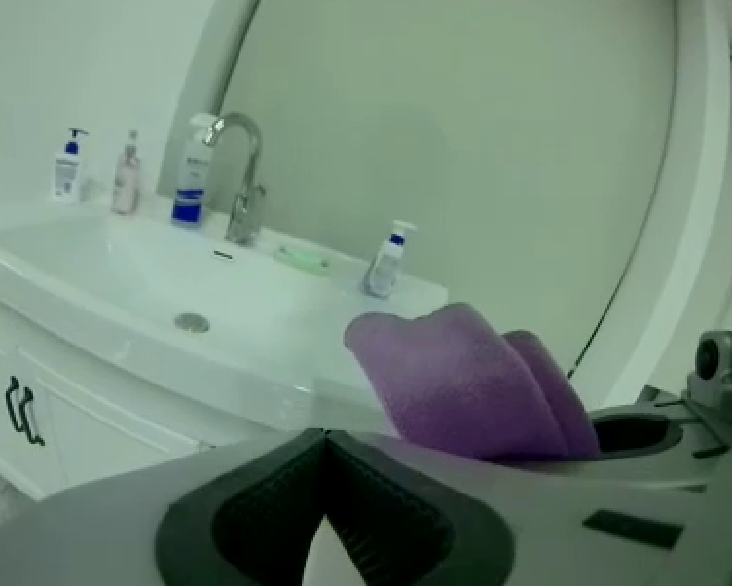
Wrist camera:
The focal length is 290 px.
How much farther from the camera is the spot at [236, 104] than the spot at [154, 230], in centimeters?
Approximately 19.3 cm.
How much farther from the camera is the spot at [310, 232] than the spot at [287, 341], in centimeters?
Approximately 31.0 cm.
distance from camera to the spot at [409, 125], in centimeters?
Approximately 78.1 cm.
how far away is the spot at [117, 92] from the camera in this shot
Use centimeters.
Approximately 51.1 cm.
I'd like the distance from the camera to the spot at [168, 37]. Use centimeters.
Approximately 49.1 cm.
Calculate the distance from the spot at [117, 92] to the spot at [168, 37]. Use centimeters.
Approximately 19.8 cm.
